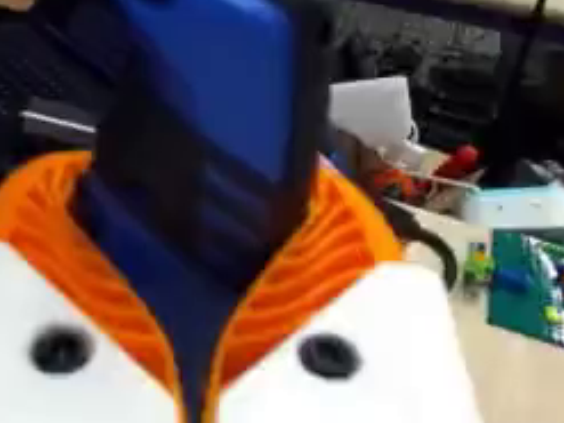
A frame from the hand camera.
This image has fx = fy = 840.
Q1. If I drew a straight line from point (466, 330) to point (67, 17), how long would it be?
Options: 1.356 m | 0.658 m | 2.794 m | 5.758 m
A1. 0.658 m

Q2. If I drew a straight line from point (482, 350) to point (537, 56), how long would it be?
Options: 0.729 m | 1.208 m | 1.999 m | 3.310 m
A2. 1.999 m

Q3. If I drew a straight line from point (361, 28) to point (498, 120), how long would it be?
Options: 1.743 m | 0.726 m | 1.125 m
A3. 1.125 m

